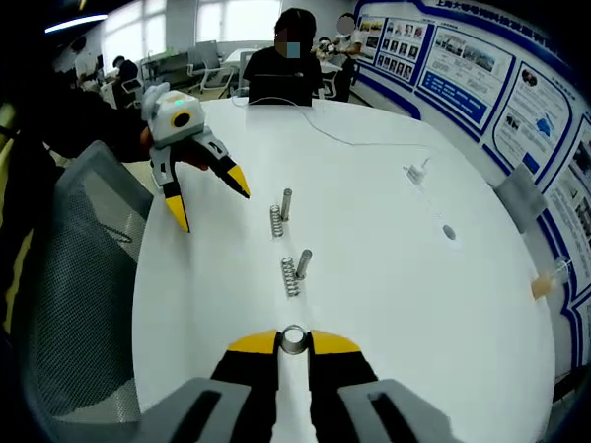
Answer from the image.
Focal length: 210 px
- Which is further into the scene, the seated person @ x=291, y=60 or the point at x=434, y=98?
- The point at x=434, y=98 is more distant.
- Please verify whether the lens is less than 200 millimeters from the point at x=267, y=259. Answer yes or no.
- no
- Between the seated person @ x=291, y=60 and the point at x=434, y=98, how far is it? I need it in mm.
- approx 2043 millimeters
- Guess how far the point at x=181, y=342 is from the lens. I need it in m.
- 0.191 meters or so.
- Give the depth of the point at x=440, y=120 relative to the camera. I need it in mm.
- Roughly 1788 millimeters from the viewpoint.
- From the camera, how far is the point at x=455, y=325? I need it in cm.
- Its depth is about 24.0 centimeters.
